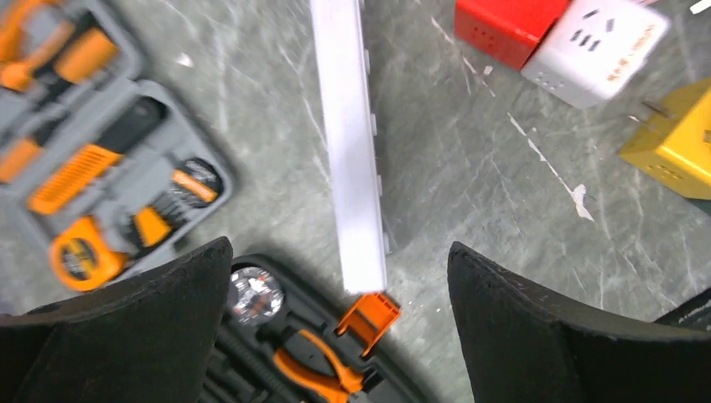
[request] If the long white power strip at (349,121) were spun around to face directly away from the red cube at (505,25), which side of the picture would it be facing, right or left?
[reply] left
[request] Suppose an object were set at the exact midpoint of the red cube at (505,25) and the long white power strip. Would it show up left of the red cube at (505,25) in the image?
[reply] yes
[request] If a conveyor moved the yellow cube at (667,150) sideways until it reached the gripper, would it carry the yellow cube at (667,150) left or right in the camera image?
[reply] left
[request] After a vertical cut through the gripper's center, which piece, right or left, should I keep to get rid of the yellow cube at (667,150)?
[reply] left
[request] Which side of the photo, top or bottom, should a crop start from so that the long white power strip disappears before the red cube at (505,25)?
[reply] bottom
